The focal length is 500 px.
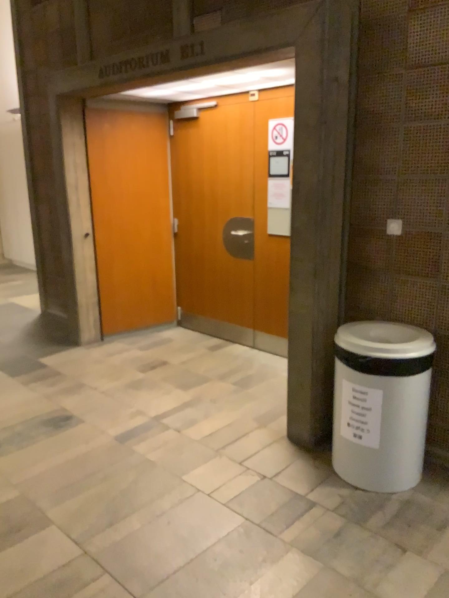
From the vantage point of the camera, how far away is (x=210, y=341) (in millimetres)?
4578

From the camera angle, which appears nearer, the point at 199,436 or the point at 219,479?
the point at 219,479

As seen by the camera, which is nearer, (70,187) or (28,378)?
(28,378)

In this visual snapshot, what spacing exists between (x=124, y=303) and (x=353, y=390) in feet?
9.22

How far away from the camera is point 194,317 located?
4871 mm

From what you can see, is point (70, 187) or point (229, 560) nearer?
point (229, 560)

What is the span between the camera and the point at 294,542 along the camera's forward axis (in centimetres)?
208

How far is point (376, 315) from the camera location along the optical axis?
2.75 m

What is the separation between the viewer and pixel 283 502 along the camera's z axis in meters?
2.33

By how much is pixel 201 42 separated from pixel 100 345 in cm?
268

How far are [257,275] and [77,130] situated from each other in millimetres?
1931

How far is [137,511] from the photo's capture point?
7.46ft

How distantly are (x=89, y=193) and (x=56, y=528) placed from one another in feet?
9.44

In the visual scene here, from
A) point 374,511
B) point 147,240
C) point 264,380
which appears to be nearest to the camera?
point 374,511

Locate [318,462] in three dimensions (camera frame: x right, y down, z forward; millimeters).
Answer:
(501, 903, 2670)

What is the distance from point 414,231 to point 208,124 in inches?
93.6

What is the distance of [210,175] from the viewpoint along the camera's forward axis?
438 cm

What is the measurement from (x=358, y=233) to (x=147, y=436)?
1655 millimetres

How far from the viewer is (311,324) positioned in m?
2.70

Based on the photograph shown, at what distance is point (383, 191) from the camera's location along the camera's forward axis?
8.50 feet

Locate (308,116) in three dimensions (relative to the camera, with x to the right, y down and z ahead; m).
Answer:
(0.41, -0.85, 2.45)

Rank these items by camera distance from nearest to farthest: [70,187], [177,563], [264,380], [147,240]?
[177,563], [264,380], [70,187], [147,240]

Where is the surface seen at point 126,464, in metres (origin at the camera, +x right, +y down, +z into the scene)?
(-0.51, 0.91, 2.64)
